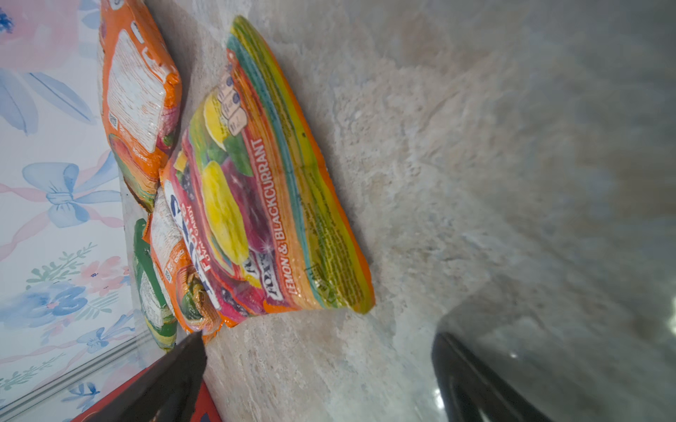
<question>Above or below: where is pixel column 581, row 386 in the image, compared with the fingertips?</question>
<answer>Below.</answer>
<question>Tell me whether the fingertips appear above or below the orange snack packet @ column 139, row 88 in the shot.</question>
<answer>Below.</answer>
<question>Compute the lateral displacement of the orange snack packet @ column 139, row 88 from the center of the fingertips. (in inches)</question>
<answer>Left by 5 in.</answer>
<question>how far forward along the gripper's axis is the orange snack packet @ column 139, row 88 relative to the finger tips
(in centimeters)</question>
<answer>Around 13 cm.</answer>
